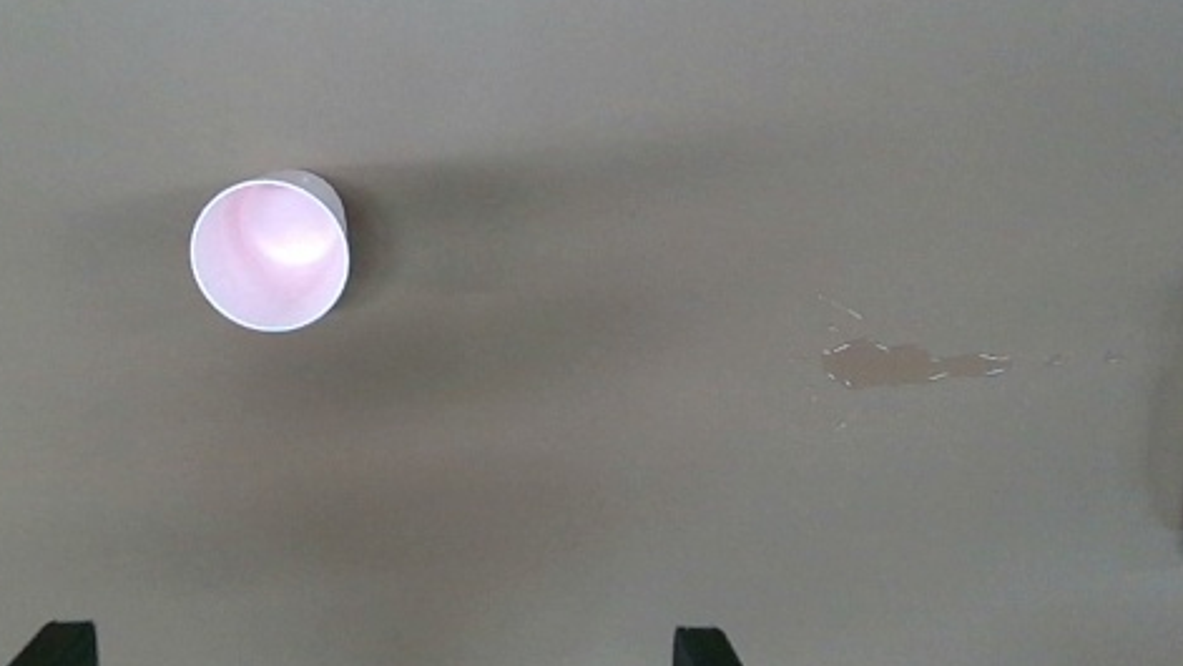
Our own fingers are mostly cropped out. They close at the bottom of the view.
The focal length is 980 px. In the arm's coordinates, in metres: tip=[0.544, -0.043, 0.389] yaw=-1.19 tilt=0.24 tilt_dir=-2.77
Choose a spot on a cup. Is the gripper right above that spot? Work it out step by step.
Cup: pixel (270, 250)
Where the gripper would land: (431, 163)
Gap right in the picture: about -0.089 m
Gap up in the picture: about -0.042 m
Picture right, in the arm's axes = (cos(yaw), sin(yaw)) = (cos(-1.19), sin(-1.19)) = (0.372, -0.928)
Picture up, in the arm's axes = (-sin(yaw), cos(yaw)) = (0.928, 0.372)
Move = gap right * picture right + gap up * picture up = -0.089 * (0.372, -0.928) + (-0.042) * (0.928, 0.372) = (-0.072, 0.067) m
Target = tip + move = (0.544, -0.043) + (-0.072, 0.067) = (0.472, 0.024) m
Length of the move = sqrt((-0.072)^2 + 0.067^2) = 0.098 m
Lined up (within 0.02 m)? 0.098 >= 0.02, so no
